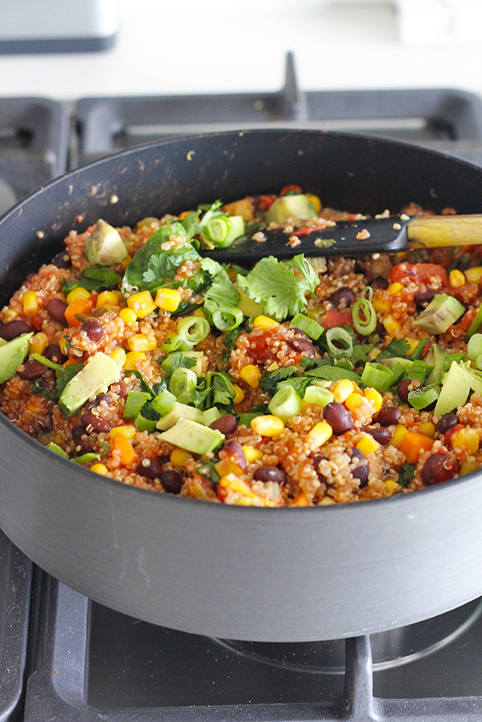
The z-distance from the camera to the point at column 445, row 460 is fifty-one centimetres.
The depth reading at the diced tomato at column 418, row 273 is sixty-two centimetres.
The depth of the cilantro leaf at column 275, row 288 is fifty-nine centimetres.
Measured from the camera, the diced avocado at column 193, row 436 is fifty-two centimetres away.
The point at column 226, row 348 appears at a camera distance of fifty-nine centimetres.
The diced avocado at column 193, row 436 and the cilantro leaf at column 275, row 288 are eleven centimetres apart.
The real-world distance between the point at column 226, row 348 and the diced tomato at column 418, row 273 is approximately eleven centimetres.
